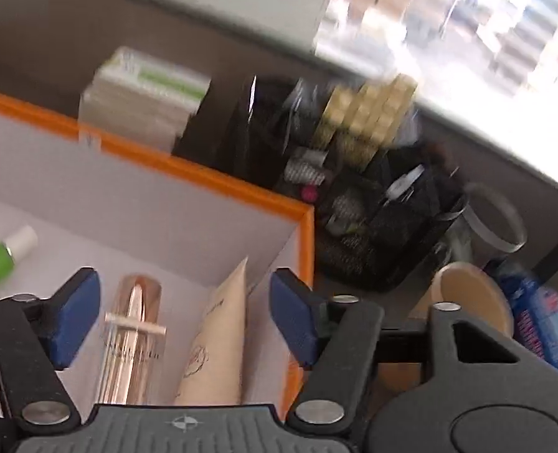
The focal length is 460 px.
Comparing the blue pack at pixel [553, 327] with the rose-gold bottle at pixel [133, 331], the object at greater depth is the blue pack.
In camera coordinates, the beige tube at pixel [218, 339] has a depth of 26.7 cm.
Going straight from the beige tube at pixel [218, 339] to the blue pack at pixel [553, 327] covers 31.1 cm.
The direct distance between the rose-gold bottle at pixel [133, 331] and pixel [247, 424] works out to 21.8 cm.
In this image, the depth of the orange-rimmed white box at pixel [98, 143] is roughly 26.1 cm.
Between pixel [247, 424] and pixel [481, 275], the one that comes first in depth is pixel [247, 424].
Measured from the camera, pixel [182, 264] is 32.8 cm away.
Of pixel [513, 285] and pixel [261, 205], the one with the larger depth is pixel [513, 285].
